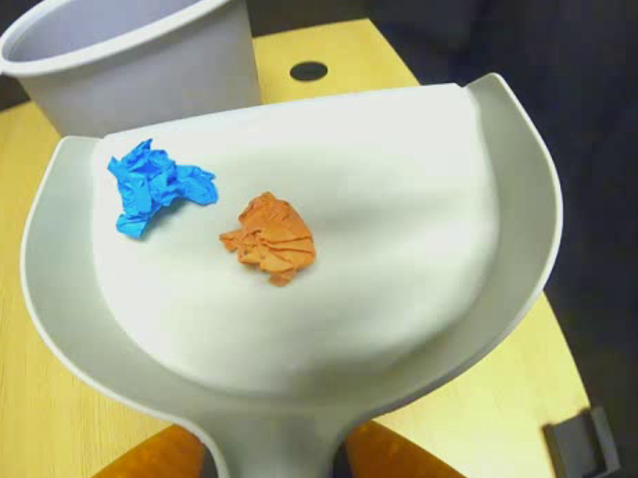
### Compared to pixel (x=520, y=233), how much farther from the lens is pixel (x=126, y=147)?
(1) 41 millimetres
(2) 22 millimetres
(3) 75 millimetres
1

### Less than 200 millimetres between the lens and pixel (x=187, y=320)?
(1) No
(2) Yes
2

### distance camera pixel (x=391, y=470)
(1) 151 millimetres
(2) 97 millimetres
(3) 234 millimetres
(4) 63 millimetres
2

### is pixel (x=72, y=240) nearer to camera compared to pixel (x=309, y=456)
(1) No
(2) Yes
1

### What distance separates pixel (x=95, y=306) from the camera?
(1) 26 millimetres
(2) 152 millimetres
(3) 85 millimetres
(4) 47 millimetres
2

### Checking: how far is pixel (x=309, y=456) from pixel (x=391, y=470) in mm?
22 millimetres

